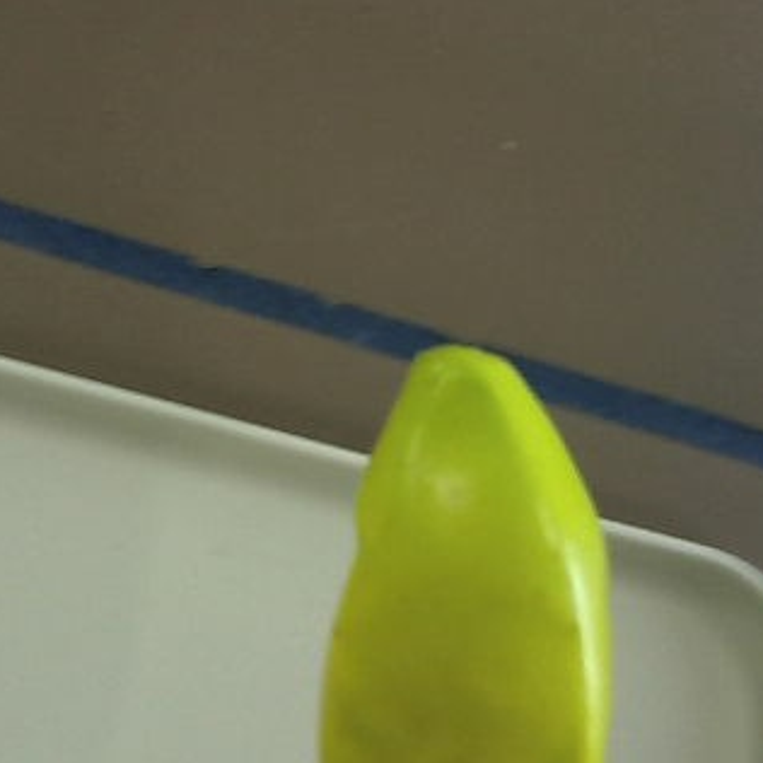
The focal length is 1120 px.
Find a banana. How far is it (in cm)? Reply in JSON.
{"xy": [464, 677], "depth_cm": 12.8}
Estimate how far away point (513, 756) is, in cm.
12.6
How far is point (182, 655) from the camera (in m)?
0.253
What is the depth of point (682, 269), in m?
0.287
